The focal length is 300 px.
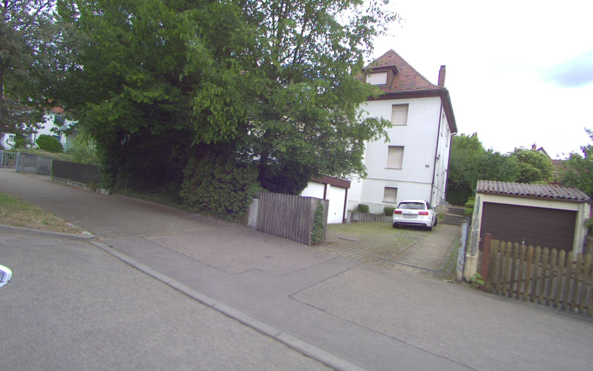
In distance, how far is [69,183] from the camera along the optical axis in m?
15.5

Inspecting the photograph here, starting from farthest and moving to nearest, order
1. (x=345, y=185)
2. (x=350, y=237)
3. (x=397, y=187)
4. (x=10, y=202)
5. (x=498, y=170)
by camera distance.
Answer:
(x=498, y=170) > (x=397, y=187) > (x=345, y=185) > (x=350, y=237) > (x=10, y=202)

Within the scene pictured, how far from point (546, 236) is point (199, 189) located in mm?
12897

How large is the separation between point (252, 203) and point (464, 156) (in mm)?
35365

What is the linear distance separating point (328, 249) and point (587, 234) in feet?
32.4

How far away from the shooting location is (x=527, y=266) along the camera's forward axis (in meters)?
5.54

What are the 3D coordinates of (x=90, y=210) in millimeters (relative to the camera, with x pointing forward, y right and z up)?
(8917, -6082, -459)

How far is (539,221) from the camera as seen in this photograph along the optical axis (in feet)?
38.3

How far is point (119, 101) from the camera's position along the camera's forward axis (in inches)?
347

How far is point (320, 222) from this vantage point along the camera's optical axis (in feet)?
26.5

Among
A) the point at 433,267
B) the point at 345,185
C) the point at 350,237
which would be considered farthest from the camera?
the point at 345,185

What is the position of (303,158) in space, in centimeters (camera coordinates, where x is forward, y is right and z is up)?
(829, 16, 92)

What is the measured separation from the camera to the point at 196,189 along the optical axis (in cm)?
1031

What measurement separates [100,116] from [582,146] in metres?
19.1

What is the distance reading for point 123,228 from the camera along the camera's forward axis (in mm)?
7174

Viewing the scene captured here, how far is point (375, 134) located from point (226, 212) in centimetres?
597

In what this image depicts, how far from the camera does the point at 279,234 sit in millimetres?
8425

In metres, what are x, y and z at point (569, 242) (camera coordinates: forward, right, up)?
(11.20, 9.97, -1.72)

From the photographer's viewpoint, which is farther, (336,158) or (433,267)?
(336,158)

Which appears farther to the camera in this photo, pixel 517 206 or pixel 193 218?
pixel 517 206

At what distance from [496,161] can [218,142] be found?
71.2 feet

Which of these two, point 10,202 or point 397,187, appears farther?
point 397,187

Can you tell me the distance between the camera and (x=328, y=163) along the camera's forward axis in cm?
1010
